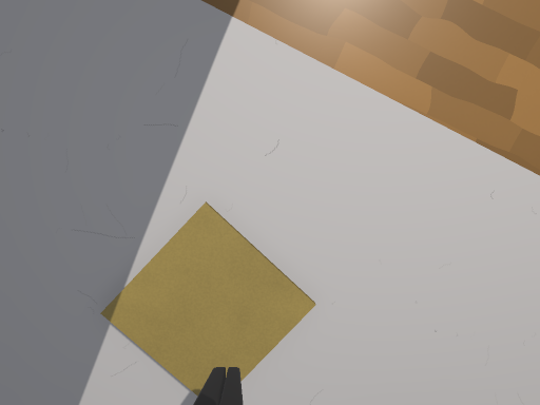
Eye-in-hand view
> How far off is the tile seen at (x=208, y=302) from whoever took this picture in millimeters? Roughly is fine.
About 142 mm
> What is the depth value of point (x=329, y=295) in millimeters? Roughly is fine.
About 147 mm
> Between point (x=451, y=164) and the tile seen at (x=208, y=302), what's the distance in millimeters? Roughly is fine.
About 96 mm
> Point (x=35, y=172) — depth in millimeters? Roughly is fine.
About 137 mm
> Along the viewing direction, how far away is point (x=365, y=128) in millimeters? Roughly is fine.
About 141 mm
